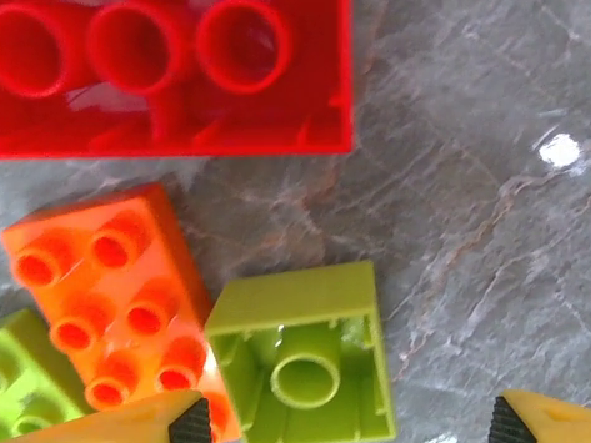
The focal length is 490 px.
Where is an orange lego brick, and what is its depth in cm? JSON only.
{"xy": [106, 266], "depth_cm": 9.5}
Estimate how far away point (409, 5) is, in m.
0.09
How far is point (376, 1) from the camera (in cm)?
8.7
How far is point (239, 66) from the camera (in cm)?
8.1
